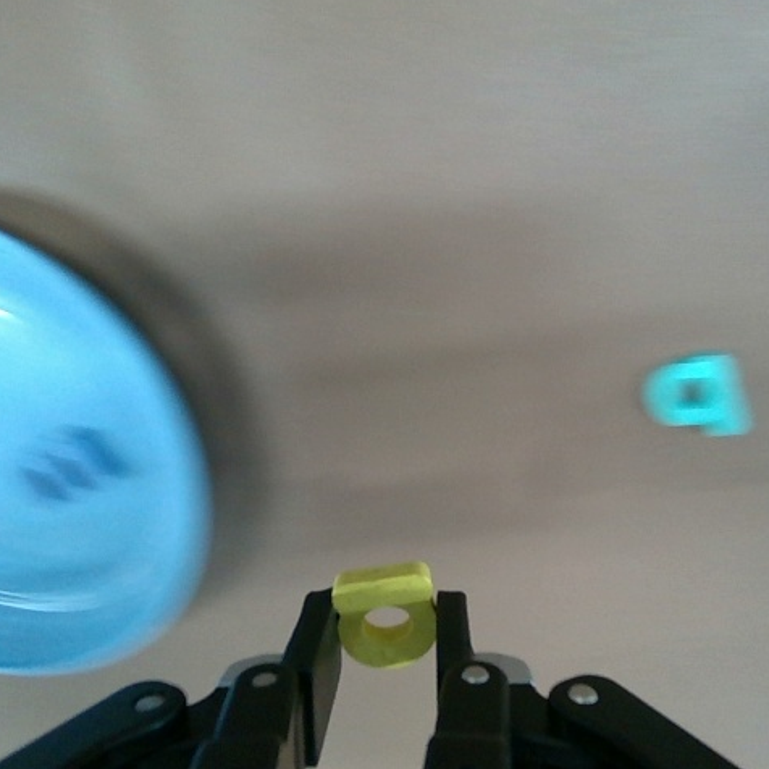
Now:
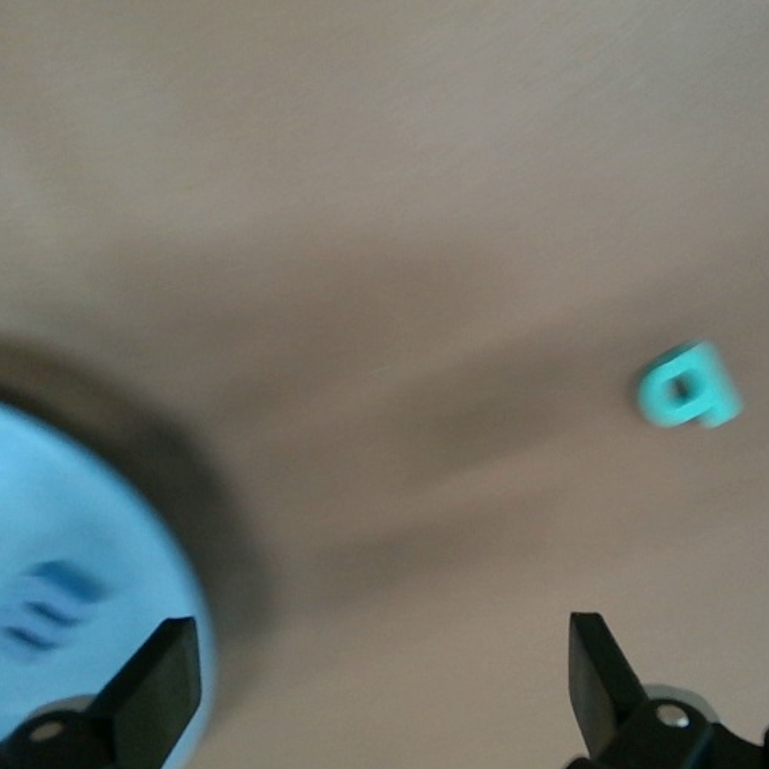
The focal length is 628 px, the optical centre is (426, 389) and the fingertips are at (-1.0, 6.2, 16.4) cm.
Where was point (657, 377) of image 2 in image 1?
[670, 375]
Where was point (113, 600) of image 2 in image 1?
[131, 479]
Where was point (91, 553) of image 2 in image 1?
[124, 433]
